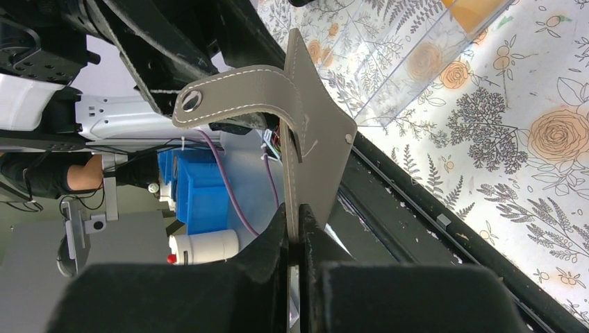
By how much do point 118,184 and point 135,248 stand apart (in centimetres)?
191.0

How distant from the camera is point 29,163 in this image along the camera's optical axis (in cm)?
72.2

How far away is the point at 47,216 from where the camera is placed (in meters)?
2.330

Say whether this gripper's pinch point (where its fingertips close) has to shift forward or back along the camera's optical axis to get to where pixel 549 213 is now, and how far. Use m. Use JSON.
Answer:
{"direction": "forward", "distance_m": 0.088}

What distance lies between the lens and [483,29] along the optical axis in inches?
10.66

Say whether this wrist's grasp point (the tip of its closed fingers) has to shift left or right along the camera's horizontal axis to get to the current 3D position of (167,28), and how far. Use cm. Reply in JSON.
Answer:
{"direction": "left", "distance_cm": 7.2}

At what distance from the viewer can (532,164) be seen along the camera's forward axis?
24.6 cm

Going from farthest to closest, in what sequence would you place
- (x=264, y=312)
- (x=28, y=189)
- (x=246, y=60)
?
(x=28, y=189) → (x=246, y=60) → (x=264, y=312)

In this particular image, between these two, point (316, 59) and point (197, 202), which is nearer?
point (316, 59)

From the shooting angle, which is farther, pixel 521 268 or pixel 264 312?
pixel 521 268

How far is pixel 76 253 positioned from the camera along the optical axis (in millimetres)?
629

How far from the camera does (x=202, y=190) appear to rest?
0.794 metres

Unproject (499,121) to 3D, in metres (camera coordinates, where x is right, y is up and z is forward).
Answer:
(0.180, 0.044, 0.266)

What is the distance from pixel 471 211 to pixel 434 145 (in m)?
0.076

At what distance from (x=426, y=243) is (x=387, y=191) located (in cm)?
7.6

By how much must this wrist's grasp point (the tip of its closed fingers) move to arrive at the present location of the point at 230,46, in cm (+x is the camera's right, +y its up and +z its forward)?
(-4.9, 11.0, 7.2)

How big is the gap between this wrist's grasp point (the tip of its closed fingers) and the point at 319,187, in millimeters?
23

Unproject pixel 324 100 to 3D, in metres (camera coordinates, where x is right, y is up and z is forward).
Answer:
(0.015, 0.040, 0.172)

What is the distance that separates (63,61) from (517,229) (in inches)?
16.37

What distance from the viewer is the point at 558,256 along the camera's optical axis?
23.4cm

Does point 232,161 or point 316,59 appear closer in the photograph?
point 316,59

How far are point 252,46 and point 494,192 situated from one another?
24.5 centimetres

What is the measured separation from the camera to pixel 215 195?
2.705 feet

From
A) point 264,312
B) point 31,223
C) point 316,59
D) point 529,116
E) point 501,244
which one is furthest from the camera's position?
point 31,223

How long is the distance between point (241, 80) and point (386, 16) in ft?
1.042

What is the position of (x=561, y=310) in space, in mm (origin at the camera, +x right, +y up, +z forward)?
(209, -111, 236)

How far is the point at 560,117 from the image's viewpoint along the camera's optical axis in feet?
0.751
